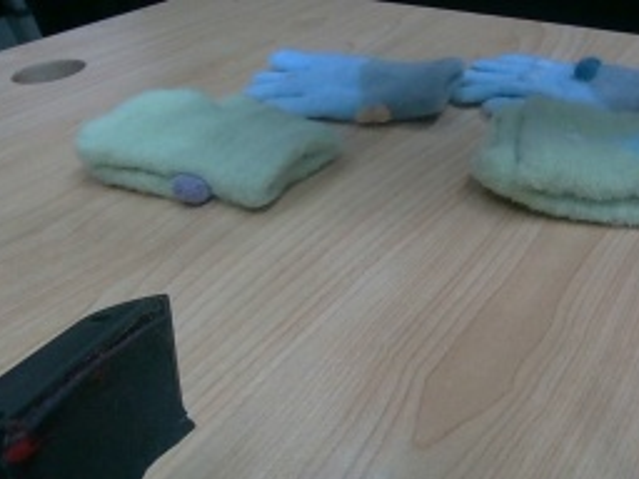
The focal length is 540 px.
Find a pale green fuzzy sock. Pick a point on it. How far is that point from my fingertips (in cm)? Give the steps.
Where the fingertips would meet: pixel (438, 335), depth ≈ 11.4 cm
Pale green fuzzy sock: pixel (183, 145), depth ≈ 24.5 cm
Ahead = object depth - fingertip depth = 24.5 - 11.4 = 13.1 cm
Right of the fingertips ≈ -10.4 cm
Down from the fingertips ≈ -7.7 cm
Straight-line distance = √(ahead² + right² + down²) = √(13.1² + (-10.4)² + (-7.7)²) = 18.4 cm
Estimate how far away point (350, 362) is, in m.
0.168
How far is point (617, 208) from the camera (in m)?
0.214
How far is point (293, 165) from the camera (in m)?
0.241
